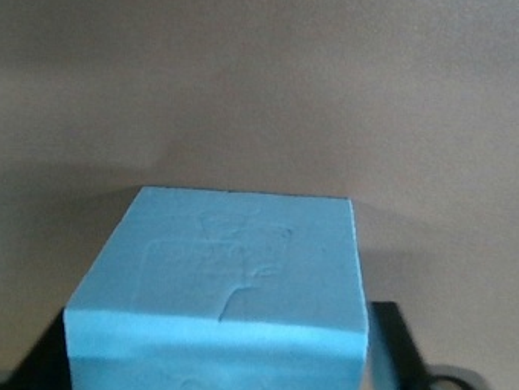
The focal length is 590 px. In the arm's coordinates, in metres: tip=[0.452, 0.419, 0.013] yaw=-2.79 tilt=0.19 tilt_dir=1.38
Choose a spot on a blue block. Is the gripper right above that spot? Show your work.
Blue block: at (222, 343)
Spot straight below the gripper: (230, 323)
Gap right in the picture ≈ 0.006 m
Gap up in the picture ≈ 0.027 m, ignoring height (the point only appears below the landing spot because of the viewpoint)
Picture right, in the arm's axes = (cos(yaw), sin(yaw)) = (cos(-2.79), sin(-2.79)) = (-0.939, -0.344)
Picture up, in the arm's axes = (-sin(yaw), cos(yaw)) = (0.344, -0.939)
Move = gap right * picture right + gap up * picture up = 0.006 * (-0.939, -0.344) + 0.027 * (0.344, -0.939) = (0.004, -0.027) m
Target = tip + move = (0.452, 0.419) + (0.004, -0.027) = (0.456, 0.392) m
Length of the move = sqrt(0.004^2 + (-0.027)^2) = 0.027 m
Lined up (within 0.02 m)? 0.027 >= 0.02, so no
